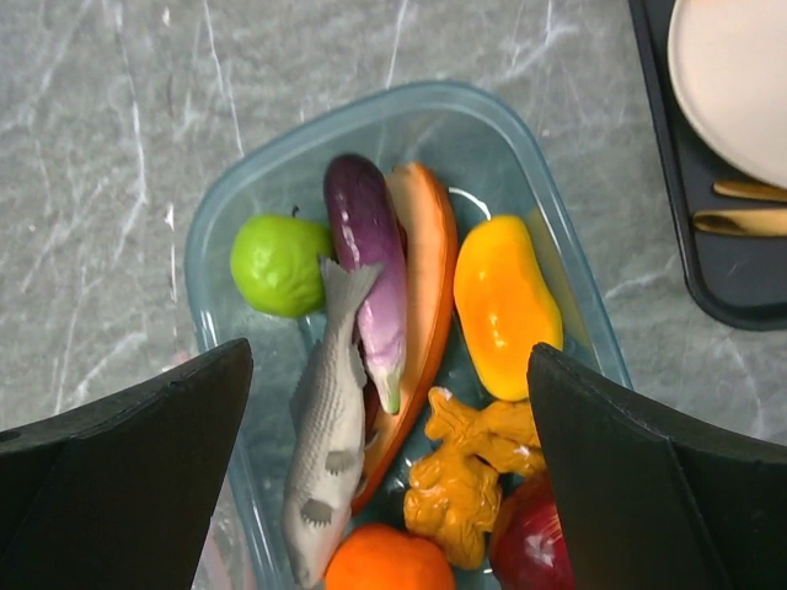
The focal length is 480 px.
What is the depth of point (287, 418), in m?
0.40
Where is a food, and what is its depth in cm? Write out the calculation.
Position in the image: (507, 306)
Endpoints: (461, 323), (550, 294)
Size in the image = √((550 - 461)² + (323 - 294)²) = 94 px
True size ≈ 5.8 cm
Depth = focal length × true size / size in the image = 480 × 5.8 / 94 = 29.6 cm
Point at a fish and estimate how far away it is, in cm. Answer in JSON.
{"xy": [324, 482], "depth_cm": 30.0}
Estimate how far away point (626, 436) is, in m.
0.08
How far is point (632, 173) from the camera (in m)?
0.33
